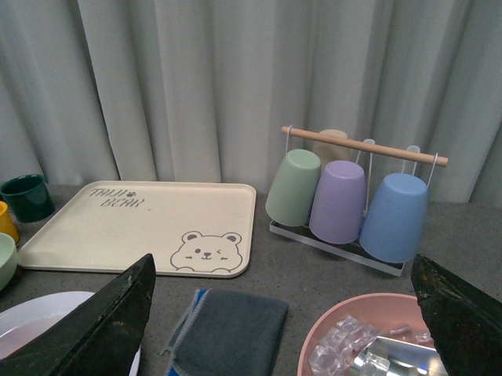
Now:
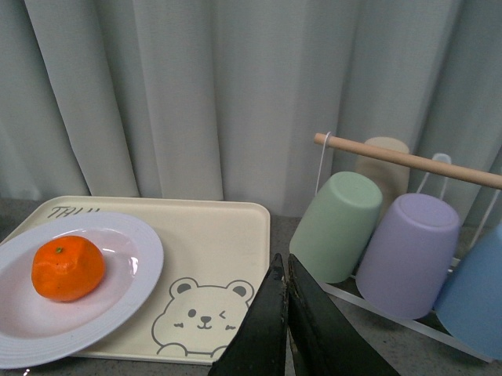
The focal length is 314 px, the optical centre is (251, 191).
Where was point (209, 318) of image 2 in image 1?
[210, 253]
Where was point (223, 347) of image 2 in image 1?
[219, 268]
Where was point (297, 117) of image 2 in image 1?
[273, 116]
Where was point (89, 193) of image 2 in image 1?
[119, 178]
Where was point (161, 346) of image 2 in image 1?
[176, 268]
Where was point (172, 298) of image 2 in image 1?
[183, 243]
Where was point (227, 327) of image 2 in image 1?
[221, 258]
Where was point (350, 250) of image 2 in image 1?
[301, 199]
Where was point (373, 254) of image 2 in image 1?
[315, 200]
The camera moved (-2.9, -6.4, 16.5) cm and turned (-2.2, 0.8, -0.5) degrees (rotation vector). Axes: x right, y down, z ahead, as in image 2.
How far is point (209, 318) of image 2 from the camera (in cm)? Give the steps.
In image 1: (210, 253)
Lens distortion: small
With the camera's turn undone = (210, 253) rotated by (2.2, -0.8, 0.5) degrees = (205, 240)
Shift in y = 240 - 318 = -78 px
Pixels from centre = 240 - 191 = 49 px
Depth = (focal length * move down - pixels from centre * move ahead) / shift = (314 * (-6.4) - 49 * 16.5) / (-78) = (-2009.6 - 808.5) / (-78) = -2818.1 / (-78) = 36.1 cm
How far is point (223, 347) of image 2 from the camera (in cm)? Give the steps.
In image 1: (219, 268)
Lens distortion: small
With the camera's turn undone = (219, 268) rotated by (2.2, -0.8, 0.5) degrees = (214, 255)
Shift in y = 255 - 347 = -92 px
Pixels from centre = 255 - 191 = 64 px
Depth = (focal length * move down - pixels from centre * move ahead) / shift = (314 * (-6.4) - 64 * 16.5) / (-92) = (-2009.6 - 1056) / (-92) = -3065.6 / (-92) = 33.3 cm
